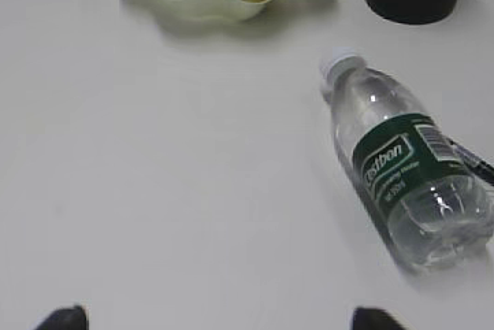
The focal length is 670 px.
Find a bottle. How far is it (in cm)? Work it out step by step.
Pixel: (434, 206)
Endpoints: (355, 180), (439, 130)
Span in the image = √((439 - 355)² + (180 - 130)²) = 98 px
True span ≈ 5.9 cm
Depth = focal length · true span / span in the image = 670 · 5.9 / 98 = 40.3 cm
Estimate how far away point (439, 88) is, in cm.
52.0
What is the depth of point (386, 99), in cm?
43.6
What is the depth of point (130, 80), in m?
0.534
